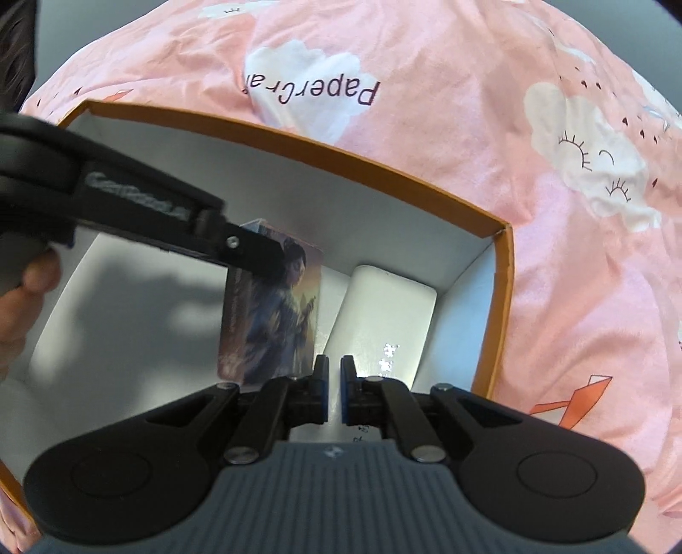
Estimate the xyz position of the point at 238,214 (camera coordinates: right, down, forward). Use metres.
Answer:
(-0.070, -0.052, 0.220)

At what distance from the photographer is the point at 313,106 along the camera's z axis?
0.245 metres

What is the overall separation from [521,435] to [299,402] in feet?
0.194

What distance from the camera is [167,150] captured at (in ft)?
0.587

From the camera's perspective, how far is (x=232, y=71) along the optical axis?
10.74 inches

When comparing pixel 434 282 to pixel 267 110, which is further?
pixel 267 110

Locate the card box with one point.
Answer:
(273, 315)

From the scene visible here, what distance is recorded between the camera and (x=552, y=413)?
154mm

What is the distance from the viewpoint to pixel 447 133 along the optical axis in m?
0.212

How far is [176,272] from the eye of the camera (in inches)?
8.85

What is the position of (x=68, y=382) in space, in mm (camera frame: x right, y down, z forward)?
(-213, 77, 180)

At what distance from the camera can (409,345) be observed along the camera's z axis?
0.625 feet

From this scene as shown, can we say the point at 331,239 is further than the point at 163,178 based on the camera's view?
Yes

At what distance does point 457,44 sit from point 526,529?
320mm

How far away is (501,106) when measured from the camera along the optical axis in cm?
22.0

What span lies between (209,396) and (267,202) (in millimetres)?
142

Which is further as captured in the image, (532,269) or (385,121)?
(385,121)

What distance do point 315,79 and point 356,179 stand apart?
16.2cm
